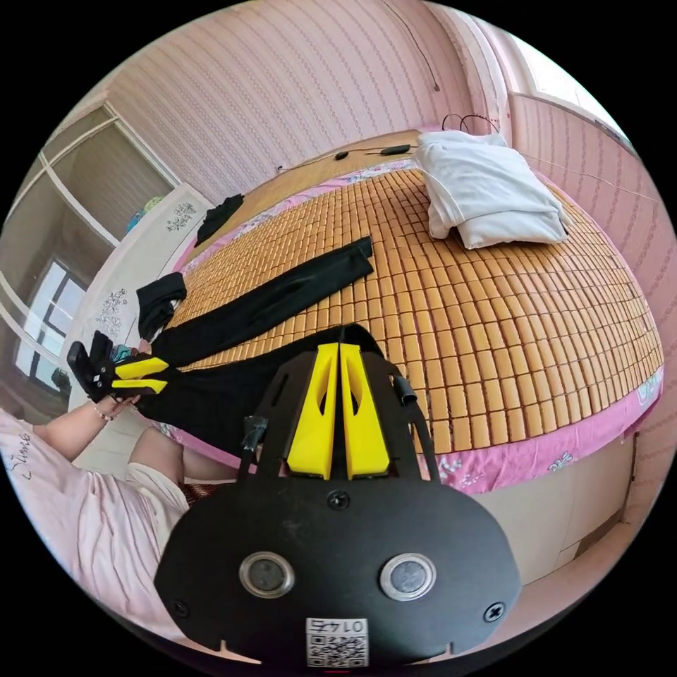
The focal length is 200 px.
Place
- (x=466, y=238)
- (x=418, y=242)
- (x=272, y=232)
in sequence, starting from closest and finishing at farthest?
(x=466, y=238) → (x=418, y=242) → (x=272, y=232)

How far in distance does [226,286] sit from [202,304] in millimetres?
122

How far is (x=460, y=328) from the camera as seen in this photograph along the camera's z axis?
8.76 inches

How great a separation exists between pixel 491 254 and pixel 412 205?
0.22 metres

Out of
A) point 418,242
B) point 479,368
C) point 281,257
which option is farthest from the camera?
point 281,257

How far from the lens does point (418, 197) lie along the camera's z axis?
0.37m

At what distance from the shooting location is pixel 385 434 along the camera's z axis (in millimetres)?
67

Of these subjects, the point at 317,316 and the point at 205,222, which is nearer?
the point at 317,316

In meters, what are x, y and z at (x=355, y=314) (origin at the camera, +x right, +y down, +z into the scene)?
(0.023, -0.046, 0.292)

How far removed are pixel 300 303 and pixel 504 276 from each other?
33.0 cm

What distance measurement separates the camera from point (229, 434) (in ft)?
0.95

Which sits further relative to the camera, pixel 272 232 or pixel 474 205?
pixel 272 232

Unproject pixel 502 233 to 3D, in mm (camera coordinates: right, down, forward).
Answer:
(240, -165, 205)

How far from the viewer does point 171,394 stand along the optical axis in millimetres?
395

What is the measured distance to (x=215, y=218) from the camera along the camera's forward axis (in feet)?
3.47

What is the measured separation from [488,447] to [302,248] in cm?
50.3

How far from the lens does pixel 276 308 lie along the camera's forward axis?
1.138 feet

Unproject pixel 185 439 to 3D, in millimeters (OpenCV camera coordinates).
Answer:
(-371, 228, 360)

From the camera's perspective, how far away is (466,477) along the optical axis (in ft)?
0.53

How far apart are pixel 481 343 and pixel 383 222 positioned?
1.040ft

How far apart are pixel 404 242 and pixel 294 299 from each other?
22.4 cm

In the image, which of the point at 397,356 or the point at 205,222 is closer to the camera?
the point at 397,356

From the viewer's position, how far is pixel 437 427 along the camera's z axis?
0.616 ft
